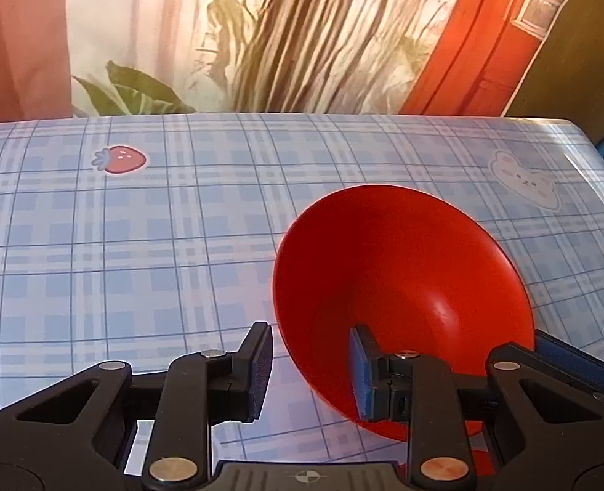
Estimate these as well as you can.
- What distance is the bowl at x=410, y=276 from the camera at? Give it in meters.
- 0.221 meters
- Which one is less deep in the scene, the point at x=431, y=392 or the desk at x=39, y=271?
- The point at x=431, y=392
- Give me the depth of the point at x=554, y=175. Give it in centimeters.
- 33.7 centimeters
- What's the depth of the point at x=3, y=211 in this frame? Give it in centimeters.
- 19.4 centimeters
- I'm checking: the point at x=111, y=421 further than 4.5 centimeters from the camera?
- Yes
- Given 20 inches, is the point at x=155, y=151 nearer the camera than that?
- Yes
